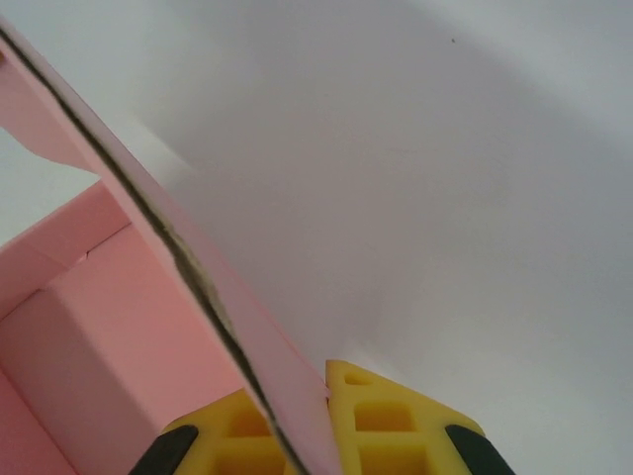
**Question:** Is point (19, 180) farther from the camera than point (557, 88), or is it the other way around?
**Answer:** point (19, 180)

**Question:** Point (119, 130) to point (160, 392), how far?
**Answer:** 15.9 cm

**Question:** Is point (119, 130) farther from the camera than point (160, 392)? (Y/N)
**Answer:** Y

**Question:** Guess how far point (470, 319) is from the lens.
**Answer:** 19.3 cm

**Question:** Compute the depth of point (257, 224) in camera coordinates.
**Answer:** 21.7 cm

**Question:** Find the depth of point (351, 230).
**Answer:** 20.9 cm

